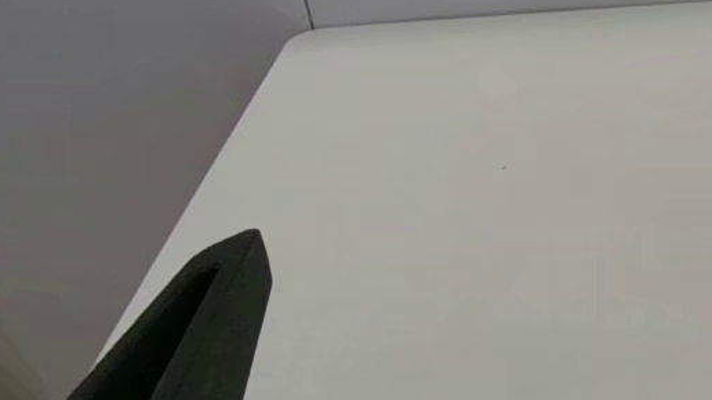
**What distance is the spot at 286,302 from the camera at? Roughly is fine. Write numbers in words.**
forty-seven centimetres

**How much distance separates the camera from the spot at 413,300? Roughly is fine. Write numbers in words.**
forty-five centimetres

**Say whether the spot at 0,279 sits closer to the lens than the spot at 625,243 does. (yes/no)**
no

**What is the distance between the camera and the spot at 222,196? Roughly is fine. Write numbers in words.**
fifty-seven centimetres

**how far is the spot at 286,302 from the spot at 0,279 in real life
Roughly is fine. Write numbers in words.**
sixty-three centimetres

